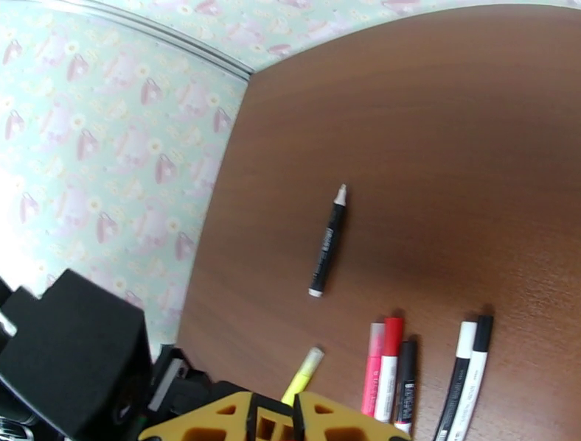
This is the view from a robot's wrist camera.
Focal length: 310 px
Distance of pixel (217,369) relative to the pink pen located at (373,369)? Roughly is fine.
0.32 m.
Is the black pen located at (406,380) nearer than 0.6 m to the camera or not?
Yep.
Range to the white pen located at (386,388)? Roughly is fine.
0.26 m.
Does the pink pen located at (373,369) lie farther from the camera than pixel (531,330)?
Yep.
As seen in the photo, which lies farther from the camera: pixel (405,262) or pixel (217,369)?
Pixel (217,369).
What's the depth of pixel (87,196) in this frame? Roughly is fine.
0.55 m.
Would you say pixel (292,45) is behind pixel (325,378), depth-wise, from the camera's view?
Yep.
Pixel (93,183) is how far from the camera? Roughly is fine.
0.55 m.
